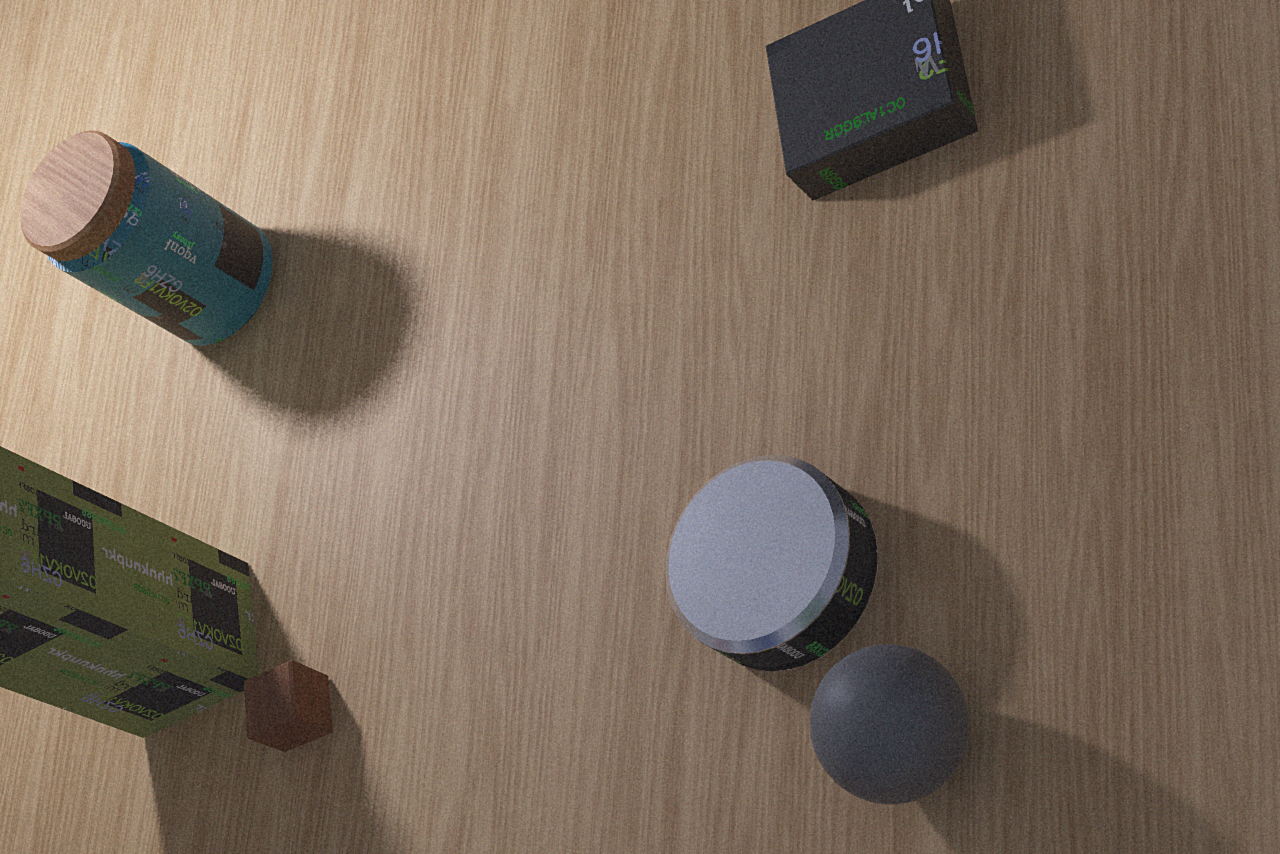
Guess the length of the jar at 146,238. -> About 131 millimeters.
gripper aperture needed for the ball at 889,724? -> About 59 millimeters.
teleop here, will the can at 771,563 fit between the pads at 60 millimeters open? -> No.
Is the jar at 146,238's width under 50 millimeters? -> No.
